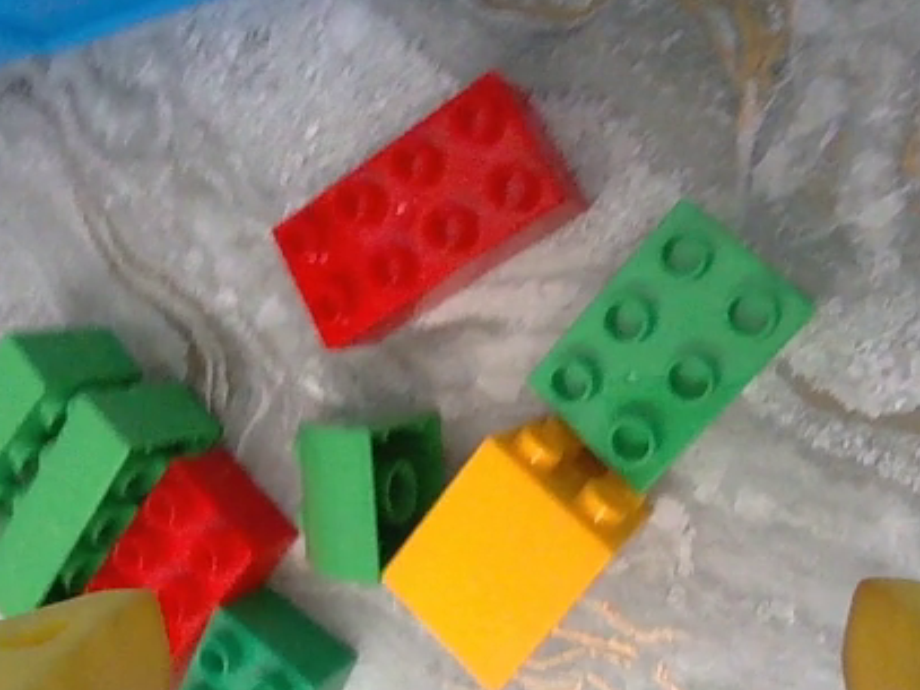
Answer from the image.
Where the orange-yellow brick at (532, 519) is the reference, is the green lego at (688, 322) right or left of it in the photo? Format: JSON
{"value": "right"}
To get to the green lego at (688, 322), what vertical direction in the photo does the orange-yellow brick at (532, 519) need to move in? Format: JSON
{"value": "up"}
